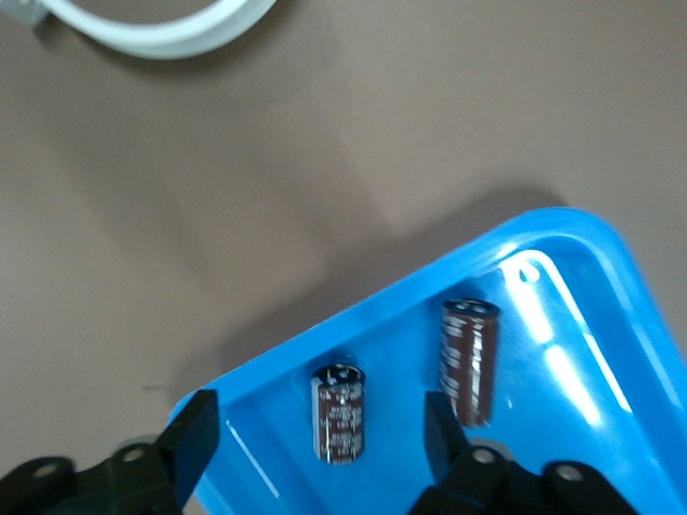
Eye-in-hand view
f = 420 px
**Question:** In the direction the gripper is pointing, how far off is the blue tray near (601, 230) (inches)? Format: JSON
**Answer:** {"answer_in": 1.0}

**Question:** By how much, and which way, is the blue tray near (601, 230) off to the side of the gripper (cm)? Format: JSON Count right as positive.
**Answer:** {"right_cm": 12.2}

